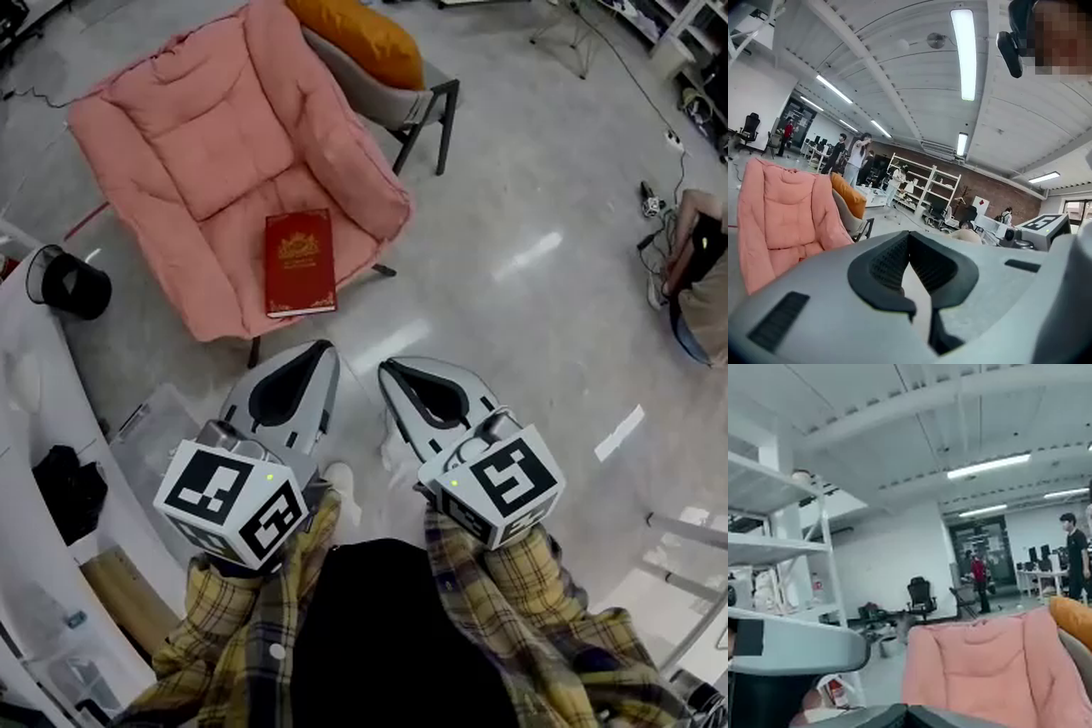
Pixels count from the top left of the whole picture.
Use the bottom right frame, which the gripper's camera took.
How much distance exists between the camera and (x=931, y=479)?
4.245 m

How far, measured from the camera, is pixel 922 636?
968 mm

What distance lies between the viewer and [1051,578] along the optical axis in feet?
14.246

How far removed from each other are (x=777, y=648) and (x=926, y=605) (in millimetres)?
4898

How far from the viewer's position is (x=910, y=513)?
511.7 centimetres

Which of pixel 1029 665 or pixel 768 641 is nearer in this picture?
pixel 768 641

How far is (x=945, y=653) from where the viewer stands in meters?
0.912

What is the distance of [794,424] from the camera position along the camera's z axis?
2283mm

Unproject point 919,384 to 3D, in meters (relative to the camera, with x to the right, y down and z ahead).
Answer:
(0.090, -1.606, 2.131)

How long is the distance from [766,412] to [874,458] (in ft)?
5.460

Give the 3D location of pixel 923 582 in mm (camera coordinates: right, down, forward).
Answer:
(298, 788, 4914)

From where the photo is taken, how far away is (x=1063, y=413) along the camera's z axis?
8.922 feet

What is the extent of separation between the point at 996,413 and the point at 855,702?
3.486 meters

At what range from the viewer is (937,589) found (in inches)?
191.80

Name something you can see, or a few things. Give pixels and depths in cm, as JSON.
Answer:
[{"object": "pink chair", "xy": [994, 667], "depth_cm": 82.6}]

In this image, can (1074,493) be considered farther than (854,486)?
Yes

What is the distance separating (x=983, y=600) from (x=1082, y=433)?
11.778ft

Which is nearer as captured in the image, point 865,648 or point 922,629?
point 865,648
